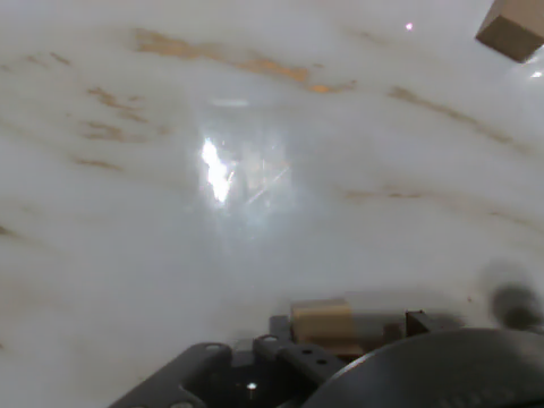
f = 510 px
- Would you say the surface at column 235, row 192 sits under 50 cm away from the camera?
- yes
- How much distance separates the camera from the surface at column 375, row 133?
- 29.3 cm
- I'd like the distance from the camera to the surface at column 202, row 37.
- 29.6 cm
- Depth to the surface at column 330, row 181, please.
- 29.1 cm
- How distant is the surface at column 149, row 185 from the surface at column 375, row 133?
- 13.2 cm
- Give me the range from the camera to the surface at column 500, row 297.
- 28.8 cm
